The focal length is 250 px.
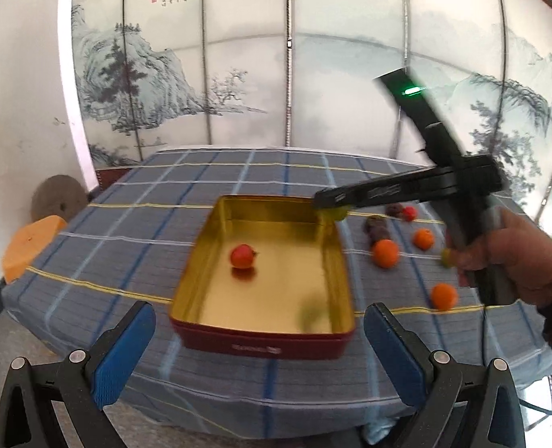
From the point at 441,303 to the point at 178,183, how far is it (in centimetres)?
55.5

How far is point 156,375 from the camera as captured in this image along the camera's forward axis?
0.637 feet

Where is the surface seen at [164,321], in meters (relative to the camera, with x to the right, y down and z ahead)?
(-0.126, 0.112, 0.247)

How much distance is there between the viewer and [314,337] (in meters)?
0.197

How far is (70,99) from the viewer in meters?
1.092

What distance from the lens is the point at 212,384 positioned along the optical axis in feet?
0.632

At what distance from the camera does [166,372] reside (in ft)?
0.642

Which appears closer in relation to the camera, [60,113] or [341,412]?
[341,412]

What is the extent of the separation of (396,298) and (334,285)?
0.086 m

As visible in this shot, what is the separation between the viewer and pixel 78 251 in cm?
33.0

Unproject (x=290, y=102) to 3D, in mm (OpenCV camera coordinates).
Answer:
(66, -516, 961)

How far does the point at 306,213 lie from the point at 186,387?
30.3 centimetres

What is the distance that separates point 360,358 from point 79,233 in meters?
0.509

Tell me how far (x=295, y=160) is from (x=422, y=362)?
2.081 ft

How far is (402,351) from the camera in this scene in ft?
0.233

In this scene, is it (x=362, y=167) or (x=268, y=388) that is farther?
(x=362, y=167)

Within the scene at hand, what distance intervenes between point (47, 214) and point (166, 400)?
1.558 m

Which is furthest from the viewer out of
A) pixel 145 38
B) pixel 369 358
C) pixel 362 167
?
pixel 145 38

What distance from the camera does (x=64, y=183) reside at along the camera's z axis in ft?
3.876

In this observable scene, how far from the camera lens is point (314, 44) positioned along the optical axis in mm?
796

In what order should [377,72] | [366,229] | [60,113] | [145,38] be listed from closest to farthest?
1. [366,229]
2. [377,72]
3. [145,38]
4. [60,113]

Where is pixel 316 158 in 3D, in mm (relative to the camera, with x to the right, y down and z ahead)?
(115, -185, 678)

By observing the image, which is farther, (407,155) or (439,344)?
(407,155)
